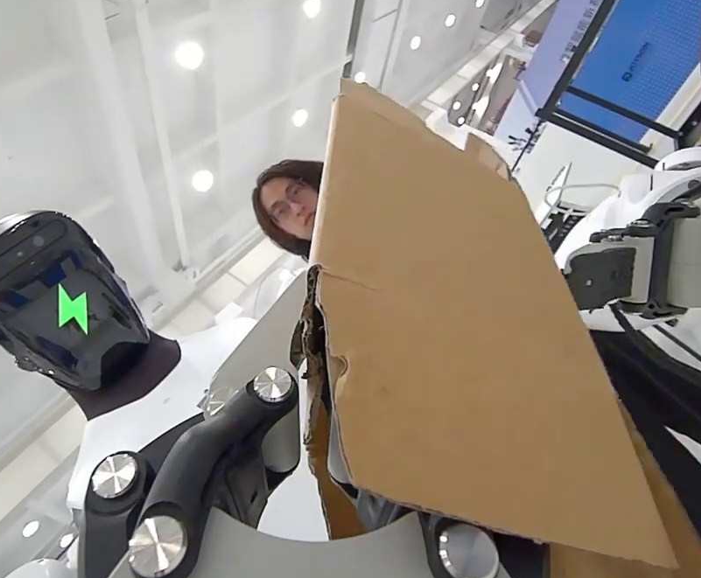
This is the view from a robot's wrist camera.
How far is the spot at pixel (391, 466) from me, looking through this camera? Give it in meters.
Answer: Approximately 0.06 meters
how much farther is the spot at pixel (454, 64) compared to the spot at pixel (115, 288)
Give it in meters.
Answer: Approximately 6.42 meters
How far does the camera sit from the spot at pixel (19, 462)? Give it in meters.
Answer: Approximately 4.22 meters
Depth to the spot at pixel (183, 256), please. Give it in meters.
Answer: Approximately 4.87 meters
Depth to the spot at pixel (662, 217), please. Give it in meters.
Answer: Approximately 0.17 meters
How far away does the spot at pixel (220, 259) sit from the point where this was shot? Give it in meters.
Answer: Approximately 5.43 meters
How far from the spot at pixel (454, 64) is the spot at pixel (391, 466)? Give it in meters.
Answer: Approximately 8.04 meters
